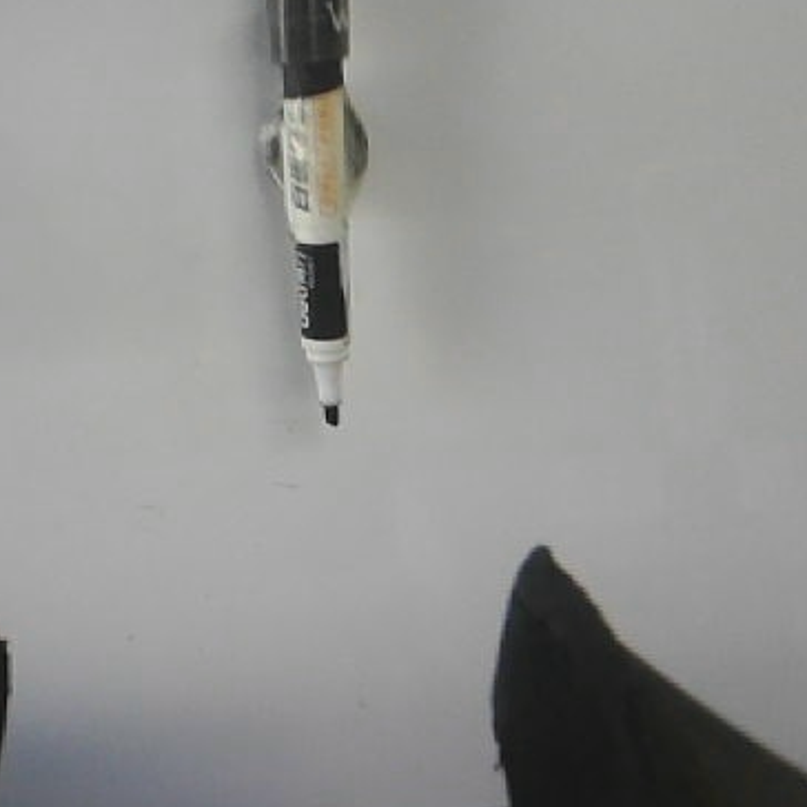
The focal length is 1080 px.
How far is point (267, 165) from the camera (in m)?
0.316
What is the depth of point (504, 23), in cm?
29.8
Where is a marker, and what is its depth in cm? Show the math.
Location: (320, 127)
Endpoints: (283, 182), (356, 180)
Apparent size = sqrt((356 - 283)^2 + (182 - 180)^2) = 73 px
Real size: about 2.0 cm
Depth = focal length * real size / apparent size = 1080 * 2.0 / 73 = 29.6 cm
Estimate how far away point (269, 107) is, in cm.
30.8
